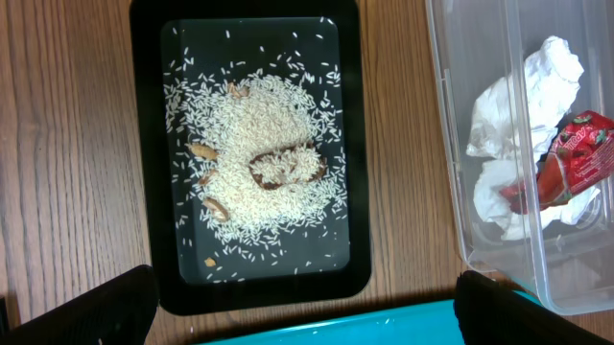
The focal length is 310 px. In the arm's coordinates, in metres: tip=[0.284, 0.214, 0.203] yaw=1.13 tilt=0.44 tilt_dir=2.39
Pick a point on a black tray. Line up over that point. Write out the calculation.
Black tray: pixel (271, 287)
Where the gripper would land: (276, 201)
Error right in the image ≈ -0.004 m
Error up in the image ≈ -0.084 m
Image right, in the arm's axes = (cos(yaw), sin(yaw)) = (cos(1.13), sin(1.13)) = (0.427, 0.904)
Image up, in the arm's axes = (-sin(yaw), cos(yaw)) = (-0.904, 0.427)
Move = error right * image right + error up * image up = -0.004 * (0.427, 0.904) + (-0.084) * (-0.904, 0.427) = (0.074, -0.039) m
Goal = tip + move = (0.284, 0.214) + (0.074, -0.039) = (0.358, 0.175) m
Length of the move = sqrt(0.074^2 + (-0.039)^2) = 0.084 m
Already lined up (within 0.02 m)? 0.084 >= 0.02, so no
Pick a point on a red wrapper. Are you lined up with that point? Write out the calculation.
Red wrapper: pixel (578, 166)
Where the gripper would land: (276, 201)
Error right in the image ≈ 0.292 m
Error up in the image ≈ 0.037 m
Image right, in the arm's axes = (cos(yaw), sin(yaw)) = (cos(1.13), sin(1.13)) = (0.427, 0.904)
Image up, in the arm's axes = (-sin(yaw), cos(yaw)) = (-0.904, 0.427)
Move = error right * image right + error up * image up = 0.292 * (0.427, 0.904) + 0.037 * (-0.904, 0.427) = (0.091, 0.280) m
Goal = tip + move = (0.284, 0.214) + (0.091, 0.280) = (0.375, 0.494) m
Length of the move = sqrt(0.091^2 + 0.280^2) = 0.294 m
Lined up (within 0.02 m)? 0.294 >= 0.02, so no
